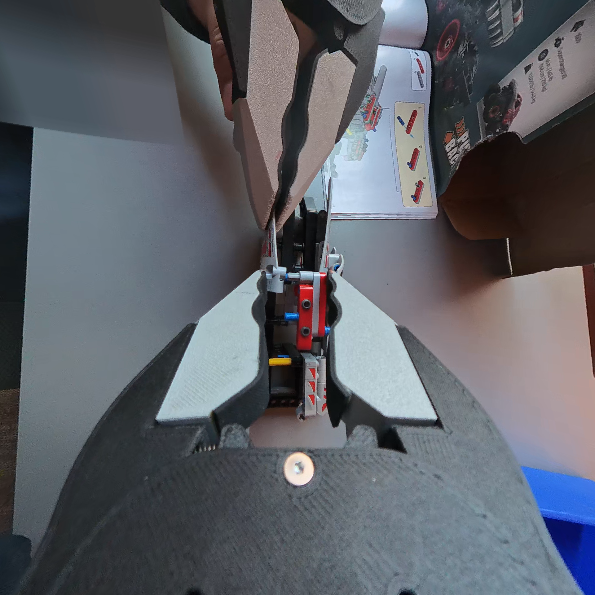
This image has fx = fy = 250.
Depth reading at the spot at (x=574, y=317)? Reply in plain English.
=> Roughly 300 mm from the viewpoint.
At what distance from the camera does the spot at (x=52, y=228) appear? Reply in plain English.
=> I'd say 207 mm.
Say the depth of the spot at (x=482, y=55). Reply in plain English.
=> About 213 mm.
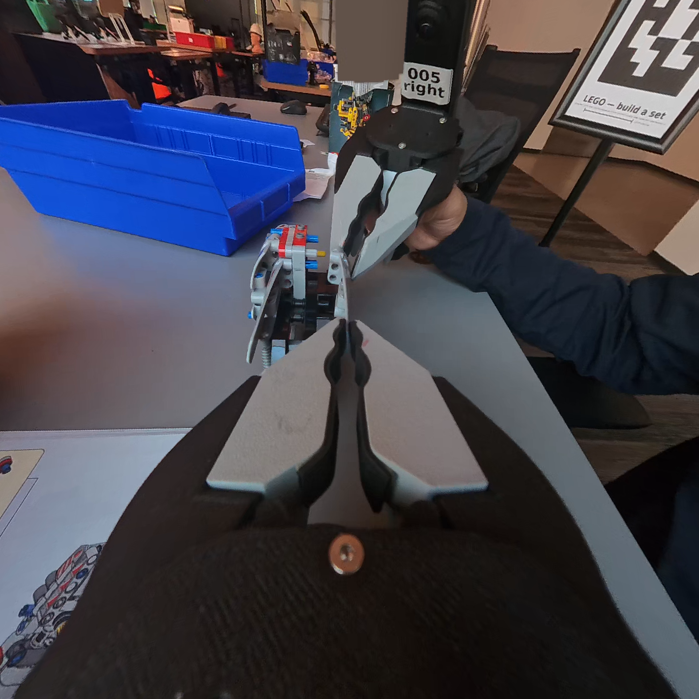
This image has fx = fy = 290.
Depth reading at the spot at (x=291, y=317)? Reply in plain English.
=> Roughly 183 mm from the viewpoint.
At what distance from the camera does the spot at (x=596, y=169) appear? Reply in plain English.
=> I'd say 722 mm.
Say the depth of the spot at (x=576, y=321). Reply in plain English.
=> About 319 mm.
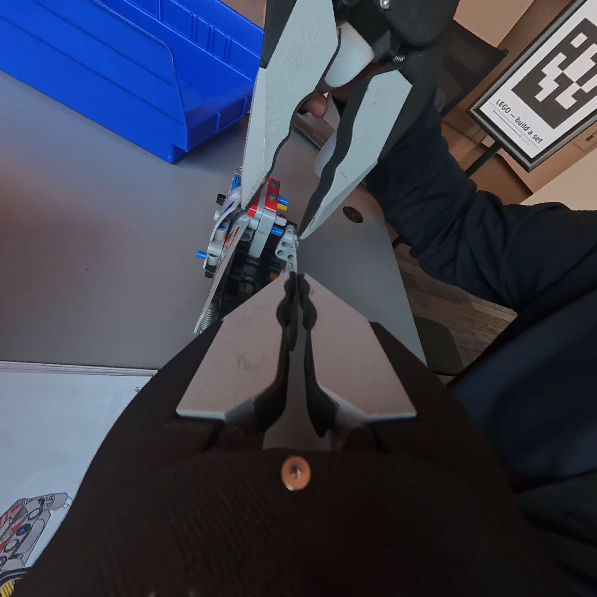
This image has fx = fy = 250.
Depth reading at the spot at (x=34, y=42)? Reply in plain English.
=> Roughly 211 mm from the viewpoint.
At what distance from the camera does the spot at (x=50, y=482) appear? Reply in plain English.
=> I'd say 121 mm.
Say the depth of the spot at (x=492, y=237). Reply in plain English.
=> About 317 mm.
